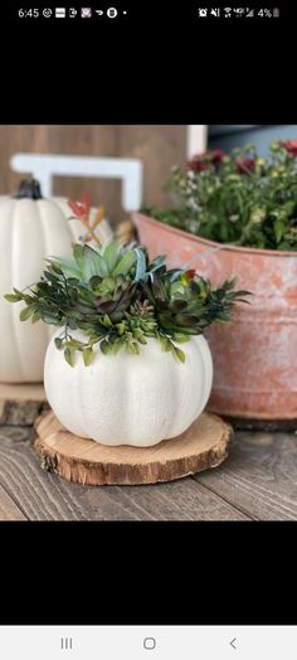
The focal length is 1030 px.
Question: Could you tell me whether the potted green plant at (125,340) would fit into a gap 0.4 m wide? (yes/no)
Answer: Yes

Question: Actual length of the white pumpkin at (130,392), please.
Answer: It's about 0.154 m long.

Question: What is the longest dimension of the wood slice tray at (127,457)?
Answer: Roughly 0.177 m at its longest.

